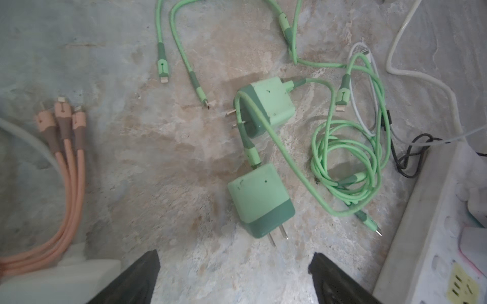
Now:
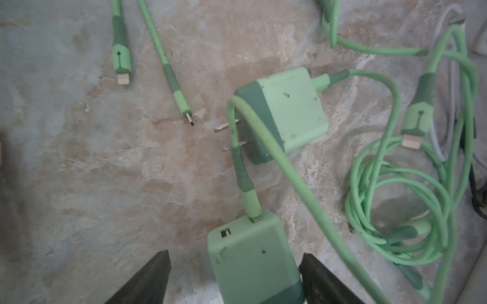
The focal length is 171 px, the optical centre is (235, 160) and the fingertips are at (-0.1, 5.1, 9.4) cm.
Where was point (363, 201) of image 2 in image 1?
[322, 160]
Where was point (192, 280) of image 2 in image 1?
[209, 211]
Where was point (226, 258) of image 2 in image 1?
[243, 186]
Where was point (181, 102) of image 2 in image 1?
[201, 93]
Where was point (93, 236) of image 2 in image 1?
[142, 178]
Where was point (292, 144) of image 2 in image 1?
[274, 120]
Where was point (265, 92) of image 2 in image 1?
[256, 90]
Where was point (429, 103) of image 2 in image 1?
[347, 88]
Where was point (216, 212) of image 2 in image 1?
[224, 166]
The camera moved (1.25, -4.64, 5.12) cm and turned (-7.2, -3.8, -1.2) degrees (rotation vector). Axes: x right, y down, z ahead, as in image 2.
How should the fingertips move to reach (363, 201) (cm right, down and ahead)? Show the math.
Match in image 1: (322, 160)
Lens distortion: small
Without the rotation = (322, 160) rotated by (7.2, 3.8, 1.2) degrees = (338, 140)
Disparity in y = 140 - 201 = -61 px
Pixels from centre = 140 - 160 = -20 px
Depth = (focal length * move down - pixels from centre * move ahead) / disparity = (171 * (-4.64) - (-20) * 5.12) / (-61) = (-793.44 - (-102.4)) / (-61) = -691.04 / (-61) = 11.3 cm
Right of the camera ≈ 8.5 cm
Down from the camera ≈ 2.5 cm
Offset = (right, down, depth) - fingertips = (8.5, 2.5, 11.3) - (-0.1, 5.1, 9.4) = (8.6, -2.6, 1.9) cm
Is that point where the fingertips would close? no
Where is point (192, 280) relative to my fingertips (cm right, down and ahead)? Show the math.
Match in image 1: (209, 211)
Lens distortion: small
Without the rotation = (209, 211) rotated by (7.2, 3.8, 1.2) degrees = (220, 188)
Disparity in y = 188 - 280 = -92 px
Pixels from centre = 188 - 160 = 28 px
Depth = (focal length * move down - pixels from centre * move ahead) / disparity = (171 * (-4.64) - 28 * 5.12) / (-92) = (-793.44 - 143.36) / (-92) = -936.8 / (-92) = 10.2 cm
Right of the camera ≈ -2.6 cm
Down from the camera ≈ 6.7 cm
Offset = (right, down, depth) - fingertips = (-2.6, 6.7, 10.2) - (-0.1, 5.1, 9.4) = (-2.5, 1.6, 0.8) cm
Is that point where the fingertips would close? maybe
